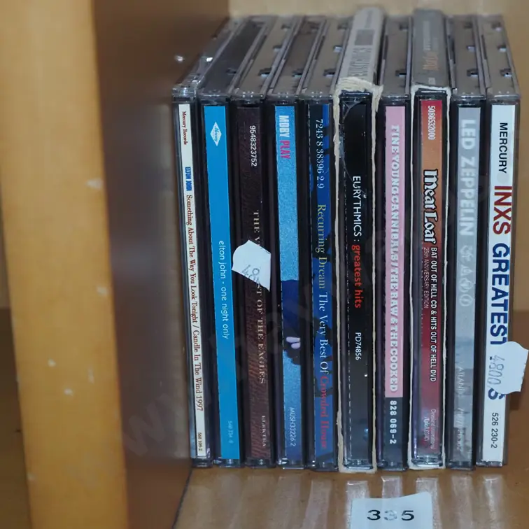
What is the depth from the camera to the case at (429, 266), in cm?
49.5
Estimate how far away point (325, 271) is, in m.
0.489
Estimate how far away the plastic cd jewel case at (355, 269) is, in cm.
49.3
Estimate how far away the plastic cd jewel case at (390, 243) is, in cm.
49.3
